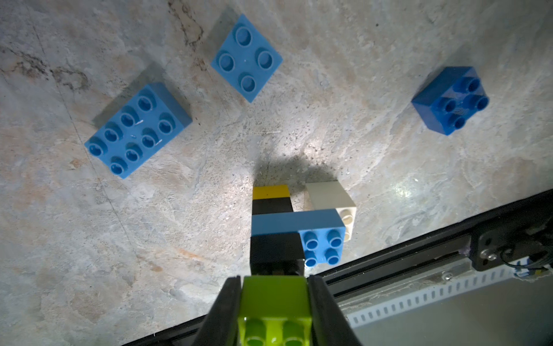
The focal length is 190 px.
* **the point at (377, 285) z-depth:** 249 millimetres
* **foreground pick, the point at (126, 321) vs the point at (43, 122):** The point at (43, 122)
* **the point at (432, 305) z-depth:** 277 millimetres
